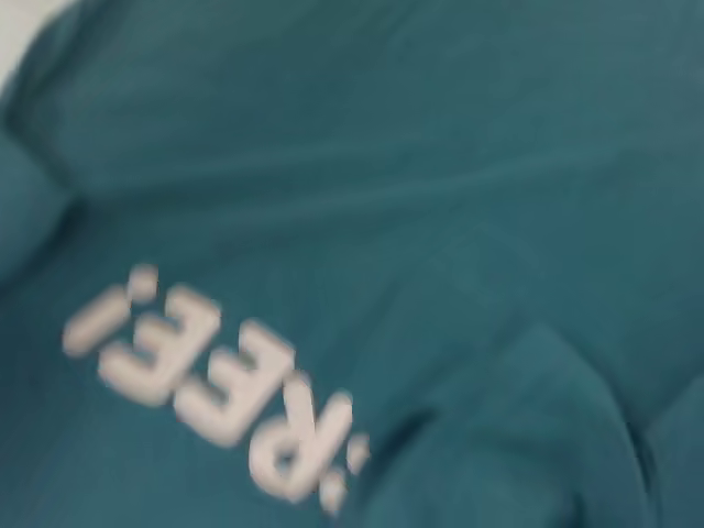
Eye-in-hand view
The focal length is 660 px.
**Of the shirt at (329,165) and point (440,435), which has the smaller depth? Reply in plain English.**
Between the shirt at (329,165) and point (440,435), the one that comes first in depth is point (440,435).

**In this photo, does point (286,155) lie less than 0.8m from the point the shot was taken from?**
yep

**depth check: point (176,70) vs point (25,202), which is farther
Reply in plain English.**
In this photo, of point (176,70) and point (25,202), the more distant one is point (176,70).

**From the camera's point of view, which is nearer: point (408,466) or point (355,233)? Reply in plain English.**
Between point (408,466) and point (355,233), the one more in the foreground is point (408,466).

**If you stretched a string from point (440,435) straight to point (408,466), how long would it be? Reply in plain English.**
The straight-line distance between point (440,435) and point (408,466) is 0.021m.

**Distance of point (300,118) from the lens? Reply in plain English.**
Looking through the camera, point (300,118) is about 0.397m away.

